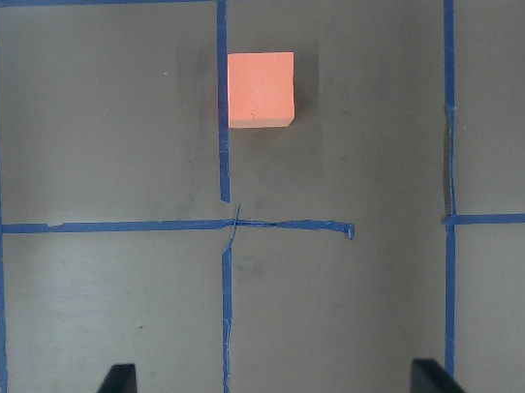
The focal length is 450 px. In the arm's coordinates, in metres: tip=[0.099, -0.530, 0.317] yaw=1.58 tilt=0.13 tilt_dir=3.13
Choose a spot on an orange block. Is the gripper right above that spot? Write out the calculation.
Orange block: pixel (260, 78)
Where the gripper would land: (251, 271)
Offset right in the image ≈ 0.011 m
Offset up in the image ≈ 0.185 m
Image right, in the arm's axes = (cos(yaw), sin(yaw)) = (cos(1.58), sin(1.58)) = (-0.009, 1.000)
Image up, in the arm's axes = (-sin(yaw), cos(yaw)) = (-1.000, -0.009)
Move = offset right × image right + offset up × image up = 0.011 × (-0.009, 1.000) + 0.185 × (-1.000, -0.009) = (-0.185, 0.009) m
Target = tip + move = (0.099, -0.530) + (-0.185, 0.009) = (-0.086, -0.521) m
Length of the move = √((-0.185)² + 0.009²) = 0.185 m
Lined up (within 0.02 m)? 0.185 ≥ 0.02, so no
